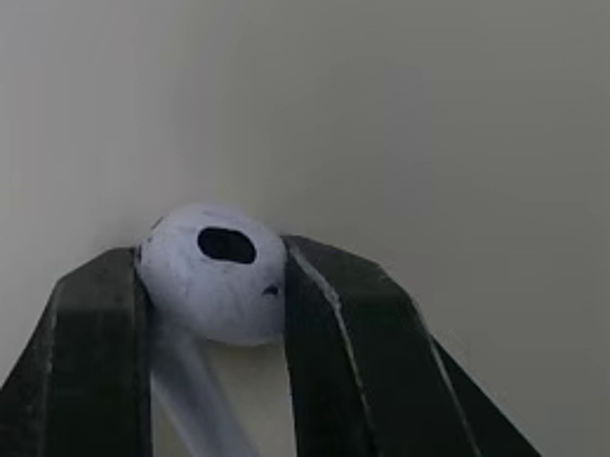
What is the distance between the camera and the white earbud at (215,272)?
9.0 cm.
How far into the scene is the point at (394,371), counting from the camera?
7.3 cm.
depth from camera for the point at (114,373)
7.0 cm.
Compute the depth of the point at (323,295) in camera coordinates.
8.2 cm.
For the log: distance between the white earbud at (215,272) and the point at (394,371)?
2.4 cm.
